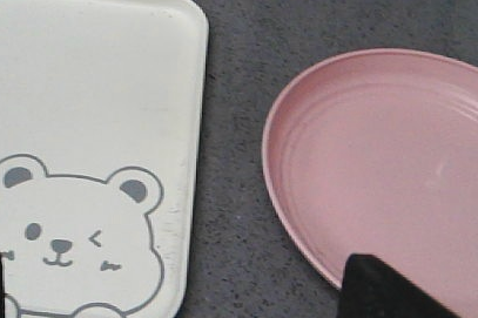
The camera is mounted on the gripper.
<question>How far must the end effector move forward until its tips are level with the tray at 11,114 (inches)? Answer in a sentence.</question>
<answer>Projected onto the approach axis, the distance from the fingertips to the tray at 11,114 comes to 10.1 in.</answer>
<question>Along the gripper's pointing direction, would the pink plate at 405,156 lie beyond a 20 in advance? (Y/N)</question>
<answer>N.</answer>
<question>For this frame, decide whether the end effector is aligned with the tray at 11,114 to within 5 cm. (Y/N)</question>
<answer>N.</answer>
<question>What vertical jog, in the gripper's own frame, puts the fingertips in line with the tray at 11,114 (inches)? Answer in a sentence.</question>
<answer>For the arm to point straight at the tray at 11,114, its up/down shift in the end effector's frame is 1.7 in down.</answer>
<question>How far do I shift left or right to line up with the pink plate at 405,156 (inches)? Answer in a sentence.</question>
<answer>The lateral shift required before the jaws line up with the pink plate at 405,156 is 5.8 in right.</answer>
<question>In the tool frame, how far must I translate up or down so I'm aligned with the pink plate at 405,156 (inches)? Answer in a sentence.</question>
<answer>For the arm to point straight at the pink plate at 405,156, its up/down shift in the gripper's own frame is 2.6 in down.</answer>
